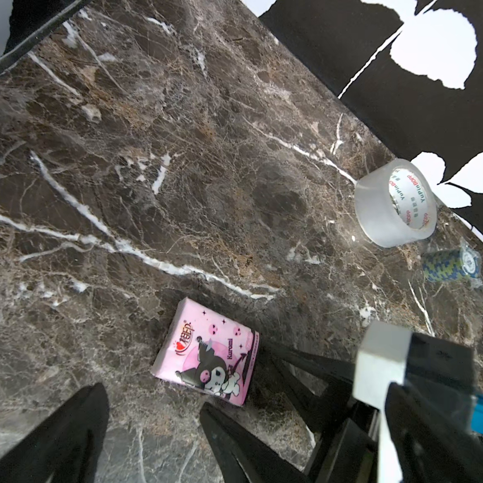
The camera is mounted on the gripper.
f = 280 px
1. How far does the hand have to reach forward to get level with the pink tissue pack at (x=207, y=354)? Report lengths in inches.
about 3.3 in
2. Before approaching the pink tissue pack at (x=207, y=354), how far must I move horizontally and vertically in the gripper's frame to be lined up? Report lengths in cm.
left 3.2 cm and down 7.2 cm
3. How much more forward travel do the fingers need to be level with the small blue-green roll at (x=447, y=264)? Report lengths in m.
about 0.250 m
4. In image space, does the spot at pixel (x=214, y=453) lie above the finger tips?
no
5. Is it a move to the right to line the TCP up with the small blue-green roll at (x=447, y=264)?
yes
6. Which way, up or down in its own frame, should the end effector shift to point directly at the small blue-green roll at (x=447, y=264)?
down
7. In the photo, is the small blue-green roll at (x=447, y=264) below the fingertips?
no
